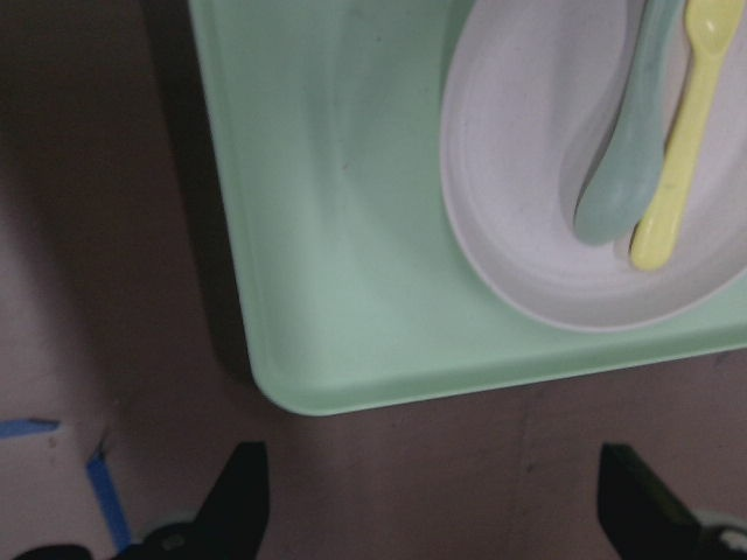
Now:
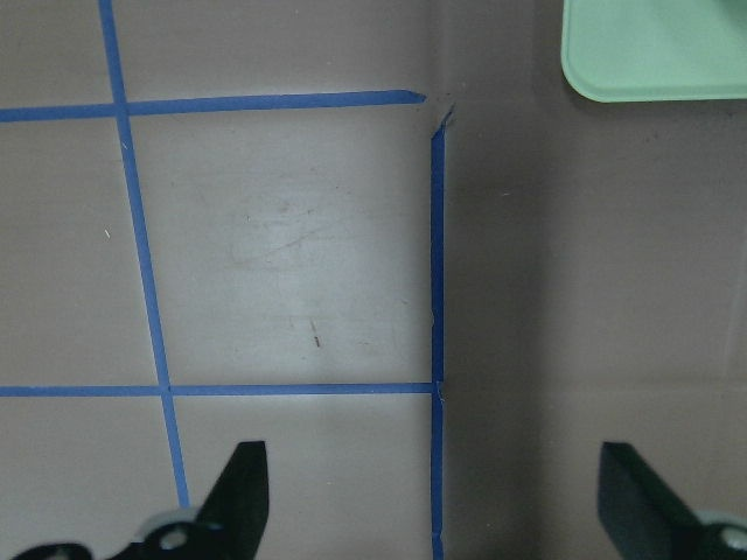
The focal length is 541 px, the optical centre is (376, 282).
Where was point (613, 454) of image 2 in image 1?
on the gripper
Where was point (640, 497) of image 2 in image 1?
on the gripper
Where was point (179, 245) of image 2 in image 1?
out of view
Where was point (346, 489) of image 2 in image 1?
out of view
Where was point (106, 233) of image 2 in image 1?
out of view
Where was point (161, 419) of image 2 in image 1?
out of view
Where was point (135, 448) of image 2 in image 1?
out of view
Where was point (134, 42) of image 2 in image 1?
out of view
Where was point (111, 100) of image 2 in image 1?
out of view
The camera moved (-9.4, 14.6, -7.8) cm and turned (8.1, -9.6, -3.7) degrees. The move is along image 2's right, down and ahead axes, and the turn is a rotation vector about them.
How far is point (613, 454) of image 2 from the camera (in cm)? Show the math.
Same point in image 1: it moves with the camera, so can't triangulate
Depth by eye ≈ 13.8 cm
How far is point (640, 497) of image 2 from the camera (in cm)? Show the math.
Same point in image 1: it moves with the camera, so can't triangulate
Depth by eye ≈ 12.2 cm
